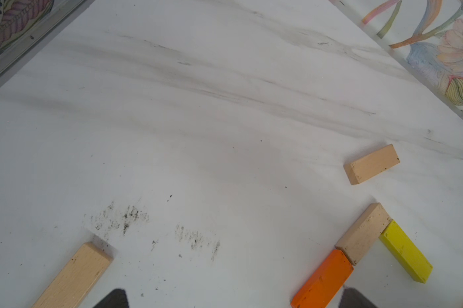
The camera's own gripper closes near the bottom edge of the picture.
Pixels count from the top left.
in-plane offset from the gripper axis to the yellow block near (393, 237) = 0.22 meters right; 0.12 meters down
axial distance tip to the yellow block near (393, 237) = 0.17 meters
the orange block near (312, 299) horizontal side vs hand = right
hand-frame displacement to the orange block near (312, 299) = 0.09 meters right; 0.15 meters down; 0.11 meters forward
